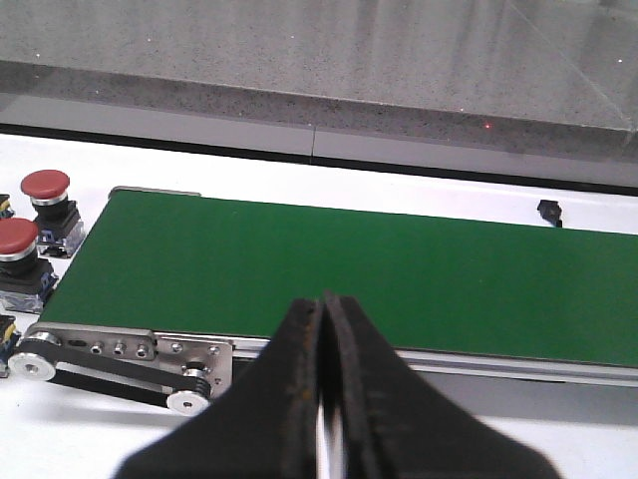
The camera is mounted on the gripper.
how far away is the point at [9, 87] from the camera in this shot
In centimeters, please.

57.7 centimeters

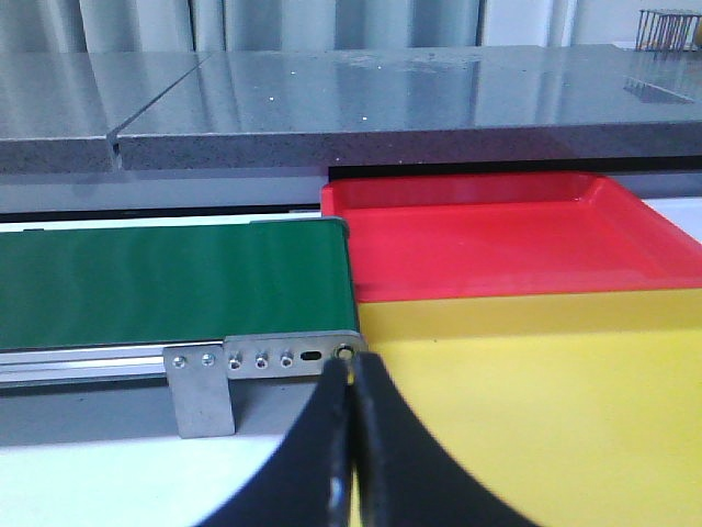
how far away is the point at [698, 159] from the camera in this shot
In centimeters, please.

62.5 centimeters

